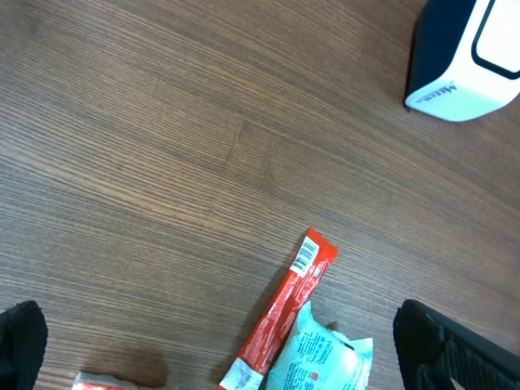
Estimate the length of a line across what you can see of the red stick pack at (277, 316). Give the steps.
Actual span ≈ 2.4 cm
Edge pixels: (266, 309), (291, 324)
Span in pixels = √((291 − 266)² + (324 − 309)²) = 29 px
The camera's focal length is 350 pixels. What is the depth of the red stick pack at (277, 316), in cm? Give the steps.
Distance from the camera = focal length × actual span ÷ span in pixels = 350 × 2.4 ÷ 29 = 29.0 cm
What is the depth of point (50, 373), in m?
0.237
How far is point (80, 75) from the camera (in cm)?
25.0
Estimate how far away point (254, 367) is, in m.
0.278
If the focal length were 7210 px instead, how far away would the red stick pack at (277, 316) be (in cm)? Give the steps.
Distance from the camera = focal length × actual span ÷ span in pixels = 7210 × 2.4 ÷ 29 = 596.7 cm
